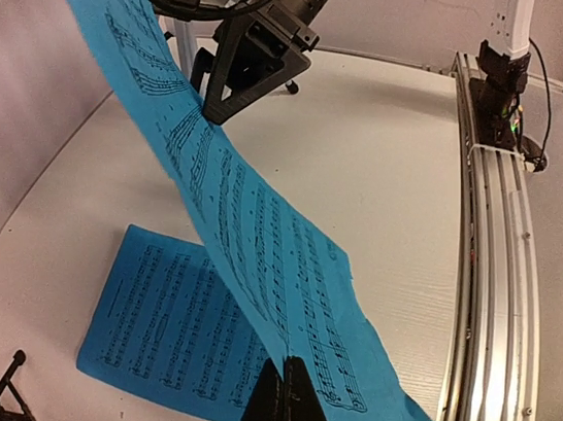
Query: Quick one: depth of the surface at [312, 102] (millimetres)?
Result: The depth is 616 millimetres.
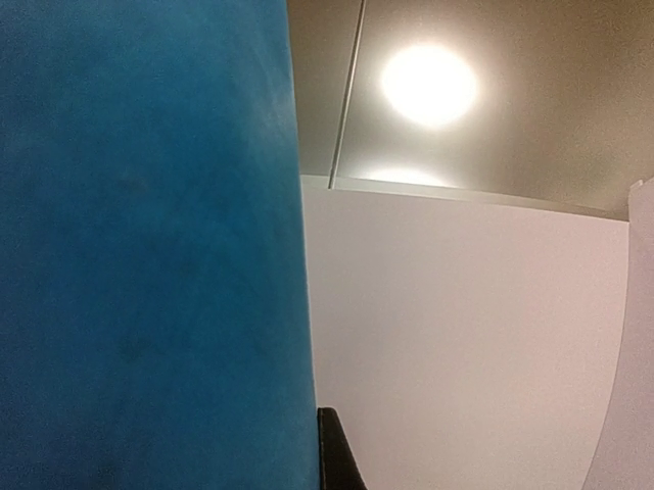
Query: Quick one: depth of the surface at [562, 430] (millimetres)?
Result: The depth is 365 millimetres.
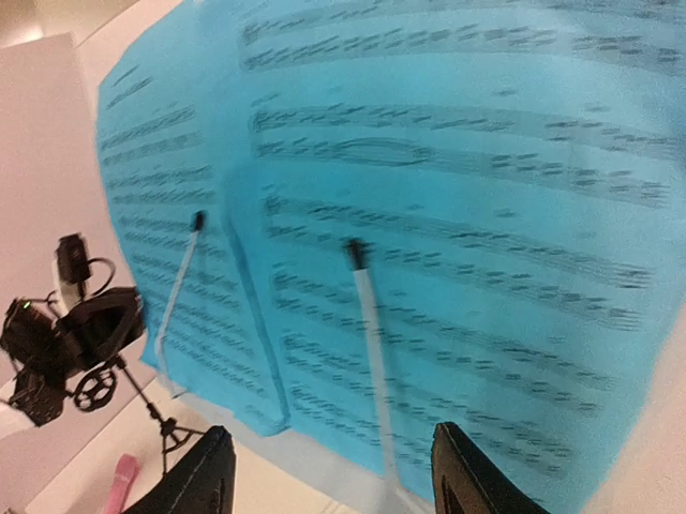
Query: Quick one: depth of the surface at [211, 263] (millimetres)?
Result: The depth is 230 millimetres.
